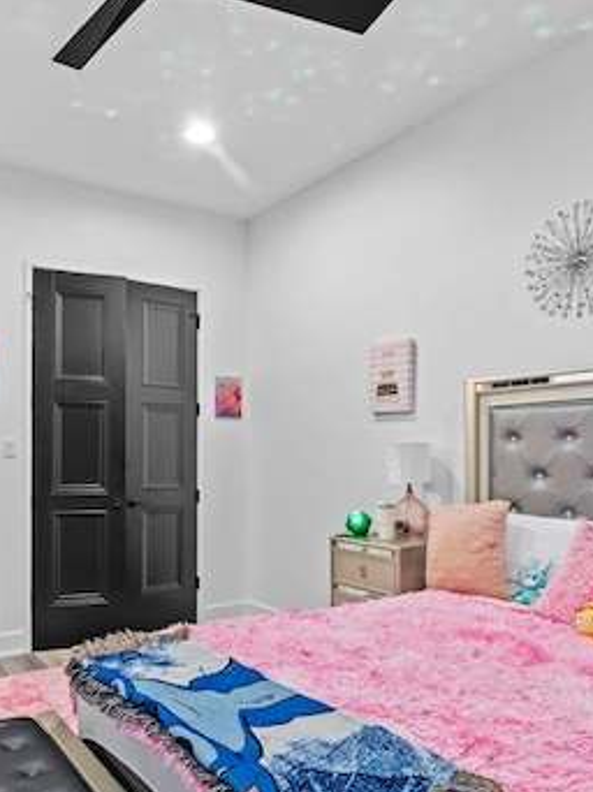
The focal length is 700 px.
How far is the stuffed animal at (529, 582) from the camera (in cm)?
283.0
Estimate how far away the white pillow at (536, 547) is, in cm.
291.2
